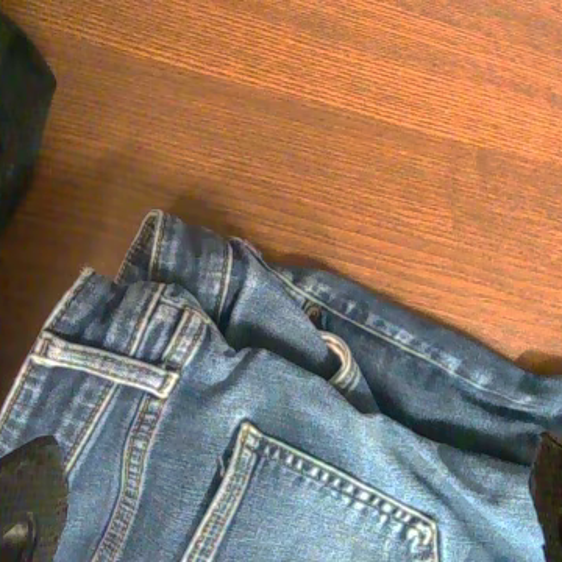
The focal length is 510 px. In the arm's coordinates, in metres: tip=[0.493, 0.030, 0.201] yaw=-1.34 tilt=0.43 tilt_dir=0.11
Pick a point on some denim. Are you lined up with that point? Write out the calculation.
Denim: at (286, 426)
Where the gripper would land: (288, 336)
Error right in the image ≈ -0.001 m
Error up in the image ≈ -0.044 m
Image right, in the arm's axes = (cos(yaw), sin(yaw)) = (cos(-1.34), sin(-1.34)) = (0.229, -0.973)
Image up, in the arm's axes = (-sin(yaw), cos(yaw)) = (0.973, 0.229)
Move = error right × image right + error up × image up = -0.001 × (0.229, -0.973) + (-0.044) × (0.973, 0.229) = (-0.043, -0.009) m
Goal = tip + move = (0.493, 0.030) + (-0.043, -0.009) = (0.450, 0.021) m
Distance to move = √((-0.043)² + (-0.009)²) = 0.044 m
Lined up (within 0.02 m)? 0.044 ≥ 0.02, so no
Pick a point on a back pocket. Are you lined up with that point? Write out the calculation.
Back pocket: at (292, 509)
Where the gripper would land: (288, 336)
Error right in the image ≈ 0.003 m
Error up in the image ≈ -0.085 m
Image right, in the arm's axes = (cos(yaw), sin(yaw)) = (cos(-1.34), sin(-1.34)) = (0.229, -0.973)
Image up, in the arm's axes = (-sin(yaw), cos(yaw)) = (0.973, 0.229)
Move = error right × image right + error up × image up = 0.003 × (0.229, -0.973) + (-0.085) × (0.973, 0.229) = (-0.082, -0.022) m
Goal = tip + move = (0.493, 0.030) + (-0.082, -0.022) = (0.411, 0.008) m
Distance to move = √((-0.082)² + (-0.022)²) = 0.085 m
Lined up (within 0.02 m)? 0.085 ≥ 0.02, so no
